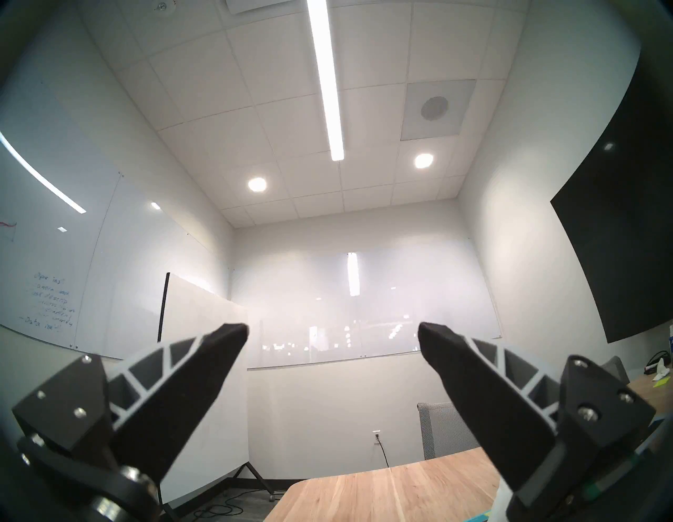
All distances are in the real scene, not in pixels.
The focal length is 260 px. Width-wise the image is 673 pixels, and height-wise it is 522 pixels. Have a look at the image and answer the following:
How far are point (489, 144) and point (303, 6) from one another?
6.706 feet

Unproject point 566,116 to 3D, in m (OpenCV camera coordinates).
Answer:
(1.485, -0.916, 1.303)

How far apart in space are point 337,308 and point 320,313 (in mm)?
197

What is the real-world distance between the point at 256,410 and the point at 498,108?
3.76 meters

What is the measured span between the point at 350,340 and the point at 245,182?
80.53 inches

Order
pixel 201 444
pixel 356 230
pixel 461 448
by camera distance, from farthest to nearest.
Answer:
pixel 356 230, pixel 201 444, pixel 461 448

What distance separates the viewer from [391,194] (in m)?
3.16

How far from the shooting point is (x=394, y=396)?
244.1 cm

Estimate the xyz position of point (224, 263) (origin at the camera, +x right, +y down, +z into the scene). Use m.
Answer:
(-1.348, 0.052, 3.075)

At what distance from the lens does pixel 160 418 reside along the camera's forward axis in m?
0.06

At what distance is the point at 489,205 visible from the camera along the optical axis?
2543 mm

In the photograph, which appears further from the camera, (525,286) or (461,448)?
(525,286)

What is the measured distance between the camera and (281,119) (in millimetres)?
2090

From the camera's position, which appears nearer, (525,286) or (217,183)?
(525,286)

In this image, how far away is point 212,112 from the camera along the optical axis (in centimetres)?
193.9

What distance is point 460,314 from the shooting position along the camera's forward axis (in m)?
2.71

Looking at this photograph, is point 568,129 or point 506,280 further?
point 506,280

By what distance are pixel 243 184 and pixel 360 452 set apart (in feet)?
9.80

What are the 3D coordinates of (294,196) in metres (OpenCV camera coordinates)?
(-0.475, -0.743, 3.024)

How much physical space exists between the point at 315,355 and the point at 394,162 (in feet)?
7.30

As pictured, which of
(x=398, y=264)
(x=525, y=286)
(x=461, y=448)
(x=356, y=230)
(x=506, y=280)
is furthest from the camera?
(x=356, y=230)

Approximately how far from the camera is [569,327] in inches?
61.39

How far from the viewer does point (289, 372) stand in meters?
2.65
